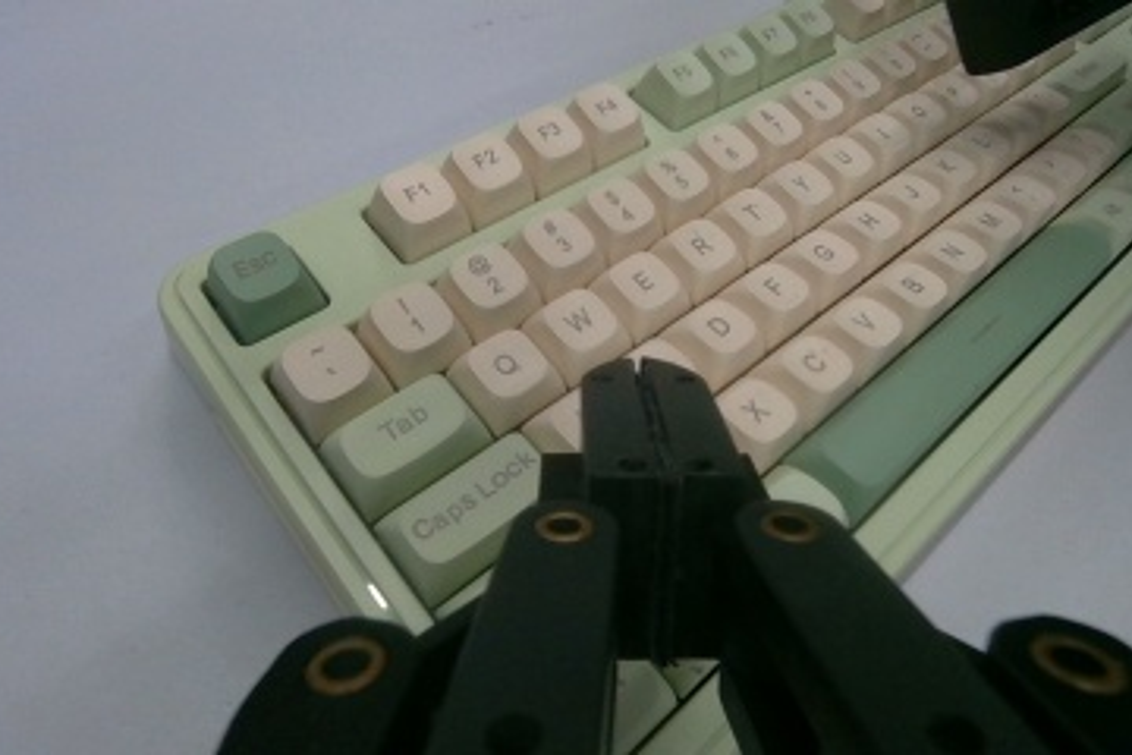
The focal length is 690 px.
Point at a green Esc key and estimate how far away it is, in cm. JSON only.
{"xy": [262, 290], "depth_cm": 13.3}
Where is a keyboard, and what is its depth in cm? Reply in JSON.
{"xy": [856, 228], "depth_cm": 16.8}
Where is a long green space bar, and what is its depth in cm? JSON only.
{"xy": [863, 448], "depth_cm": 13.5}
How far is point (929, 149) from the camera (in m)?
0.198
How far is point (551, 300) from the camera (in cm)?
15.1
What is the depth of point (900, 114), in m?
0.197
